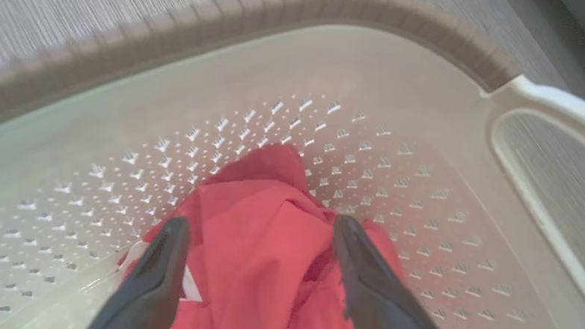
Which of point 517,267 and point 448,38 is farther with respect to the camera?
point 517,267

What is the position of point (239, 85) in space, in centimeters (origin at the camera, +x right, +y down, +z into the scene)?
(-1.9, -2.7, 12.7)

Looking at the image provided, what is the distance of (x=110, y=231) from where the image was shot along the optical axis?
16.5 cm

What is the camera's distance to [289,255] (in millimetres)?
136

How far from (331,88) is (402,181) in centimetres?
6.2

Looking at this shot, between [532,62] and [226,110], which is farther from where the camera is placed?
[532,62]

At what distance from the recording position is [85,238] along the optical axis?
154 mm

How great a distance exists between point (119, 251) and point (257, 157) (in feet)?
0.296

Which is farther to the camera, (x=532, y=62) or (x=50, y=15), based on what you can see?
(x=532, y=62)

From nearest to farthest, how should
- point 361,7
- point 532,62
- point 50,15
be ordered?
1. point 361,7
2. point 50,15
3. point 532,62

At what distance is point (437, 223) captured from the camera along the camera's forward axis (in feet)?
0.577

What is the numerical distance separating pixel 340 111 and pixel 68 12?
217 millimetres

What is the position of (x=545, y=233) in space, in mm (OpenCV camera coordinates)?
(94, 26, 137)

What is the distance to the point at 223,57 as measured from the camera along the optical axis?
0.363 feet

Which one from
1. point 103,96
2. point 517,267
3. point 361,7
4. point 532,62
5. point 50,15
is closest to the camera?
point 103,96

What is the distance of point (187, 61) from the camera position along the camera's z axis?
10.4cm

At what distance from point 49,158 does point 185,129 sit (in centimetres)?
4.6

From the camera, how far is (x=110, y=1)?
0.860 feet

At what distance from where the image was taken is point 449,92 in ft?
0.451

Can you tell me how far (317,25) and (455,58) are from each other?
50mm

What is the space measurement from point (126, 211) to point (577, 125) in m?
0.173

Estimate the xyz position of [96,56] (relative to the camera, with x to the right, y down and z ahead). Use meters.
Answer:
(-0.048, -0.027, 0.087)

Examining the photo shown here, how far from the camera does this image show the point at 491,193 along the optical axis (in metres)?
0.147
